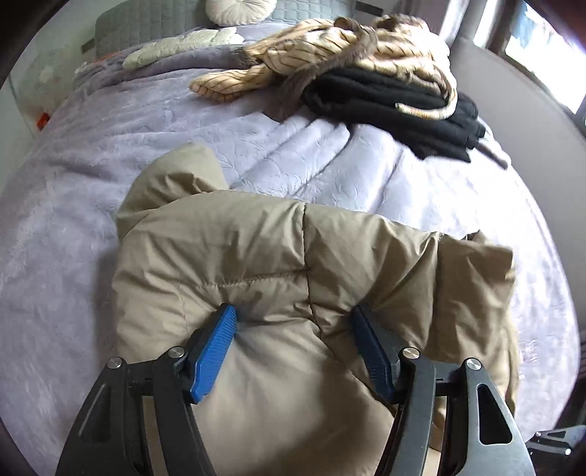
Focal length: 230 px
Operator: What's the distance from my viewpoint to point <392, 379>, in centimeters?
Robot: ~6.8 centimeters
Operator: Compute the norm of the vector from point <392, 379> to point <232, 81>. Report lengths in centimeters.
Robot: ~52.6 centimeters
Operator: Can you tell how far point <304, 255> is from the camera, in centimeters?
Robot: ~12.3 centimeters
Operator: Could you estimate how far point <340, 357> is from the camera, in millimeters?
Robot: ~112 millimeters
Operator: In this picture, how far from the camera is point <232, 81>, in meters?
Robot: ~0.365 meters
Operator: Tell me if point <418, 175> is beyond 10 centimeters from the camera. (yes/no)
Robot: yes
